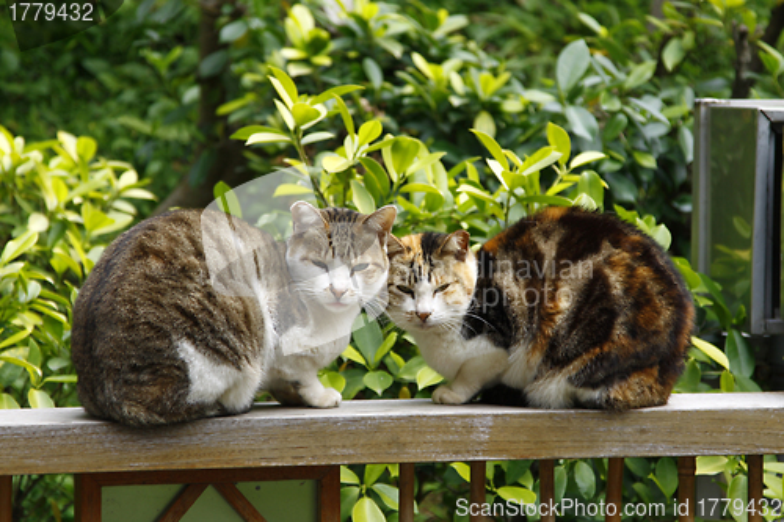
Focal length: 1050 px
Guess how far the green leaf @ 256,130 is from the lens.
[a] 1.5 metres
[b] 3.2 metres
Answer: [a]
Guess how far the white and orange cat @ 544,311 is from the lens.
[a] 2.8 metres
[b] 1.3 metres
Answer: [b]
Guess how far the spot at 162,331 is from the lens.
[a] 1.2 metres
[b] 0.8 metres
Answer: [a]
Guess how far the spot at 555,400 is from the lens.
[a] 2.5 metres
[b] 1.3 metres
Answer: [b]
Guess how far the spot at 229,420 is from the lens.
[a] 0.6 metres
[b] 1.3 metres
Answer: [b]
Guess how far the spot at 706,254 is from the lens.
[a] 7.0 metres
[b] 3.4 metres
[c] 1.7 metres
Answer: [c]
how far apart the white and orange cat @ 544,311 and the green leaf @ 256,130
[a] 1.0 metres
[b] 0.5 metres
[c] 3.8 metres
[d] 1.9 metres
Answer: [b]
